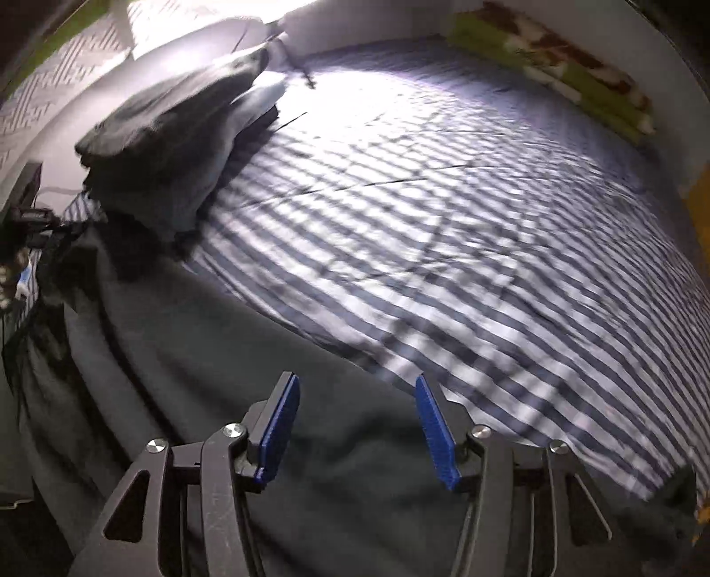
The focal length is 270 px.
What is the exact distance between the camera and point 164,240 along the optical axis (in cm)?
23.4

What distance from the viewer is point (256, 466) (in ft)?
0.212

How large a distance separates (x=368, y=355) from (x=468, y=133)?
1.137ft

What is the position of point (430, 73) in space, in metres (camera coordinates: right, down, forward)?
(0.175, -0.545, 0.461)

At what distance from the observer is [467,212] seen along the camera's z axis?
0.245 metres

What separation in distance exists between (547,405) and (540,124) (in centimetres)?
53.1

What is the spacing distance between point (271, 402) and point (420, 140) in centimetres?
34.6

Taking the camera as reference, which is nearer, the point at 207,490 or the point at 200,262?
the point at 207,490

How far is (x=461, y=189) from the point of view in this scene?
0.260 metres

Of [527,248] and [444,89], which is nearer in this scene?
[527,248]

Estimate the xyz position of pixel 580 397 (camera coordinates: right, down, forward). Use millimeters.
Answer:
(187, 78, 161)

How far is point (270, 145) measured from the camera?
31.0cm

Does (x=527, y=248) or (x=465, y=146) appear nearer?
(x=527, y=248)

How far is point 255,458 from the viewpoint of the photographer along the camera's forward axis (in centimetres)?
6.6

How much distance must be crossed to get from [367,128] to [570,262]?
0.993ft

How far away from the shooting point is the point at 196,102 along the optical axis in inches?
7.24

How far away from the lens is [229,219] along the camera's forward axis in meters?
0.255

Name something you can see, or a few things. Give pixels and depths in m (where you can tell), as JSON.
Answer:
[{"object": "green patterned pillow", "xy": [555, 67]}, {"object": "dark pants", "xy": [213, 355], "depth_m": 0.163}, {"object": "blue-and-white striped cover", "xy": [466, 231], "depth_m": 0.234}]
